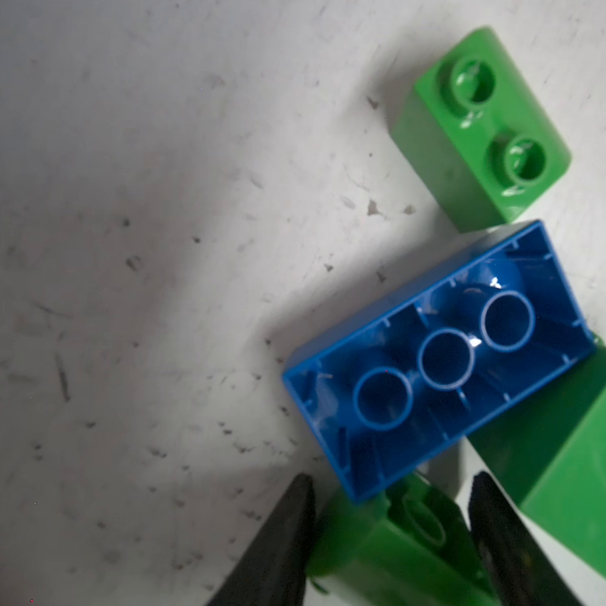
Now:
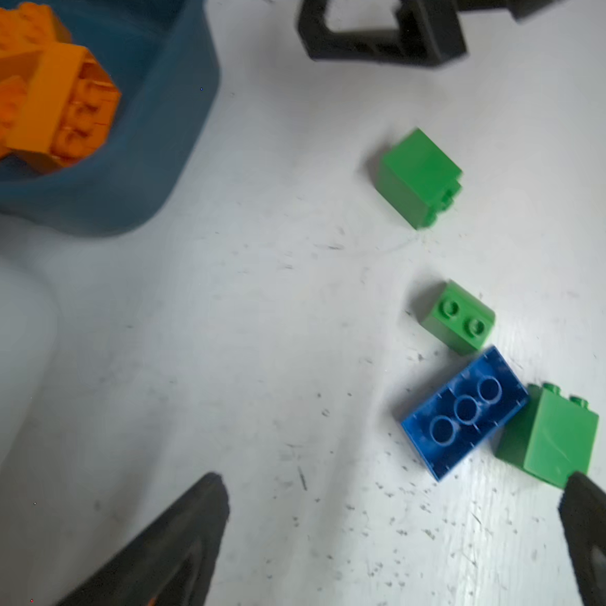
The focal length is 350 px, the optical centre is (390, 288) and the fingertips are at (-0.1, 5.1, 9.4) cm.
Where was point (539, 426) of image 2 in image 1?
[588, 429]
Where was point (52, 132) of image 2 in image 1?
out of view
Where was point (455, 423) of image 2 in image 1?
[415, 384]
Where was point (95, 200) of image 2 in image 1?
out of view
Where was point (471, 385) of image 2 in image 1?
[469, 305]
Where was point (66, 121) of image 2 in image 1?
out of view
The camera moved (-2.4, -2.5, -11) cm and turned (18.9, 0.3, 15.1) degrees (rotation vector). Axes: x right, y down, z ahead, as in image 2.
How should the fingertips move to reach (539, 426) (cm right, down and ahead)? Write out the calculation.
In image 1: (588, 429)
Lens distortion: small
With the camera's turn undone = (588, 429) rotated by (-18.9, -0.3, -15.1) degrees = (675, 513)
Disparity in x = 675 - 539 = 136 px
Pixels from centre = 675 - 390 = 285 px
Depth = (focal length × move right - pixels from centre × move ahead) / disparity = (350 × (-2.4) - 285 × (-11)) / 136 = (-840 - (-3135)) / 136 = 2295 / 136 = 16.9 cm
Right of the camera ≈ 7.2 cm
Down from the camera ≈ 6.2 cm
Offset = (right, down, depth) - fingertips = (7.2, 6.2, 16.9) - (-0.1, 5.1, 9.4) = (7.3, 1.1, 7.5) cm
Is that point where the fingertips would close? no
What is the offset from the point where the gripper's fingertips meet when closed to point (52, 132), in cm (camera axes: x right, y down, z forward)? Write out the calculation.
In image 1: out of view, so can't triangulate
Estimated depth ≈ 17.6 cm
Right of the camera ≈ -17.1 cm
Down from the camera ≈ -7.3 cm
Offset = (right, down, depth) - fingertips = (-17.1, -7.3, 17.6) - (-0.1, 5.1, 9.4) = (-17.0, -12.4, 8.2) cm
Is that point where the fingertips would close? no
